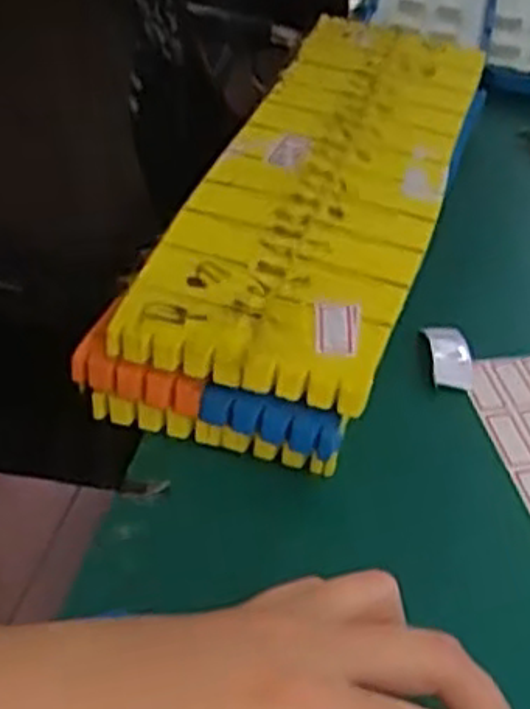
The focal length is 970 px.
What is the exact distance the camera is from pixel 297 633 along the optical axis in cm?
24.5

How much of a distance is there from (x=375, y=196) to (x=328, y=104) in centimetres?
8.4

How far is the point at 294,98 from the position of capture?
0.515m

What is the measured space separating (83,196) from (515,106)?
0.351 metres

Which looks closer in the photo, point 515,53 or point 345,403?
point 345,403

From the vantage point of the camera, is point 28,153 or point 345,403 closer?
point 345,403

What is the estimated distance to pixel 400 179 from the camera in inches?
18.59

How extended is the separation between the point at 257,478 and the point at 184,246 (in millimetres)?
101

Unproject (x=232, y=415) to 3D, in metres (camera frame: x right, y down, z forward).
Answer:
(-0.012, 0.023, 0.355)

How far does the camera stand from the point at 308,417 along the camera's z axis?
0.350m

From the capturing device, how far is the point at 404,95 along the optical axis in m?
0.530

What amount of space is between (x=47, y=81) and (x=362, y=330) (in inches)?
17.97

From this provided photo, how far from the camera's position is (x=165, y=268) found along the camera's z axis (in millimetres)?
386

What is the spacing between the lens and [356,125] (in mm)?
510

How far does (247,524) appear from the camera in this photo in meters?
0.340

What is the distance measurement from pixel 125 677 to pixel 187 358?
0.147 meters

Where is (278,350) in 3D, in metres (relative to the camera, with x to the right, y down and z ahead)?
(0.005, -0.001, 0.350)

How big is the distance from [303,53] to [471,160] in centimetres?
11.4

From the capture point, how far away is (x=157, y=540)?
0.331m

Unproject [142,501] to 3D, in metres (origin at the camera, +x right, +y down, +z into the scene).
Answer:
(-0.043, 0.052, 0.343)

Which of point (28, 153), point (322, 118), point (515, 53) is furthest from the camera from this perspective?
point (28, 153)

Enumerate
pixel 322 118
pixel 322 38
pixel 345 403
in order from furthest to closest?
pixel 322 38 > pixel 322 118 > pixel 345 403

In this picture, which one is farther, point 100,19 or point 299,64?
point 100,19
